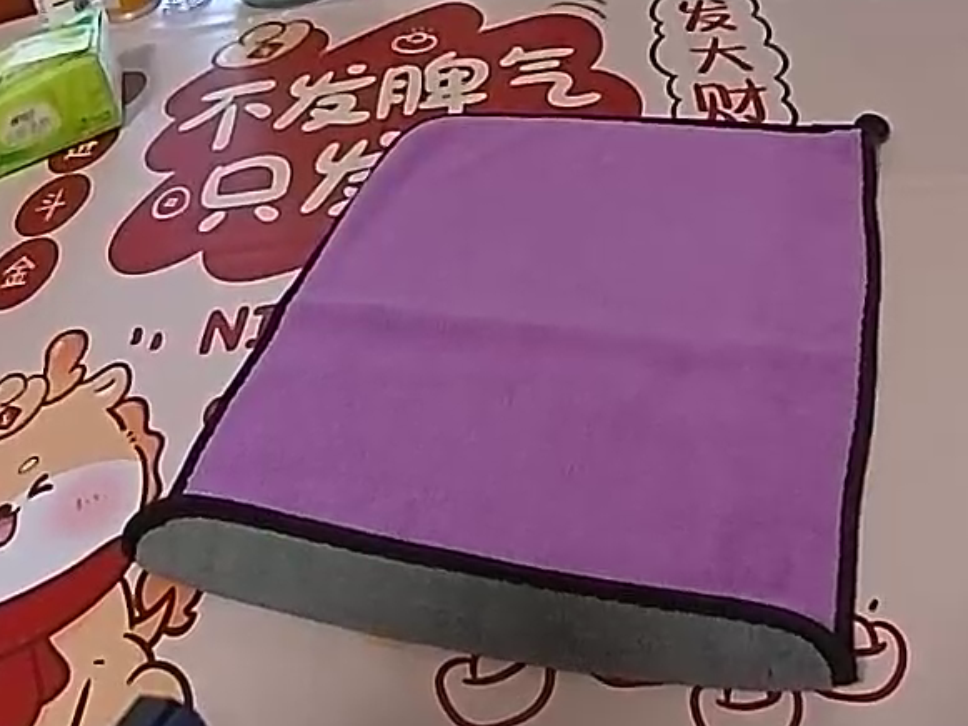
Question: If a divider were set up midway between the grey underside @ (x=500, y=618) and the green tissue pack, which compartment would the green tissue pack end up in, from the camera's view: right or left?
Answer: Left

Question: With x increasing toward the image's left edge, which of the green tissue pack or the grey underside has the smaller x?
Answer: The grey underside

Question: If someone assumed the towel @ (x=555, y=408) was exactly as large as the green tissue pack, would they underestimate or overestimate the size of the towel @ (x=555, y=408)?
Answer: Underestimate

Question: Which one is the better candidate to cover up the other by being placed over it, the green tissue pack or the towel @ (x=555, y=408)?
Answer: The towel

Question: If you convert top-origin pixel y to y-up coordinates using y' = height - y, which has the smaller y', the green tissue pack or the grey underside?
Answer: The grey underside

